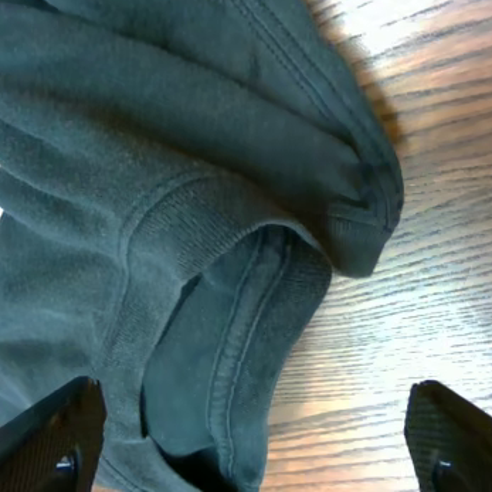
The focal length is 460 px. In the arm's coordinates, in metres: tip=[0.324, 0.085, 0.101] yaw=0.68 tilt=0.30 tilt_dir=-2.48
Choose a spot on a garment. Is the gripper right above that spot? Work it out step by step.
Garment: pixel (155, 132)
Spot straight below the gripper: (329, 228)
Offset right in the picture ≈ -0.067 m
Offset up in the picture ≈ 0.035 m
Picture right, in the arm's axes = (cos(yaw), sin(yaw)) = (cos(0.68), sin(0.68)) = (0.778, 0.629)
Picture up, in the arm's axes = (-sin(yaw), cos(yaw)) = (-0.629, 0.778)
Move = offset right · picture right + offset up · picture up = -0.067 · (0.778, 0.629) + 0.035 · (-0.629, 0.778) = (-0.074, -0.015) m
Goal = tip + move = (0.324, 0.085) + (-0.074, -0.015) = (0.250, 0.070) m
Length of the move = √((-0.074)² + (-0.015)²) = 0.076 m
Lined up (within 0.02 m)? 0.076 ≥ 0.02, so no
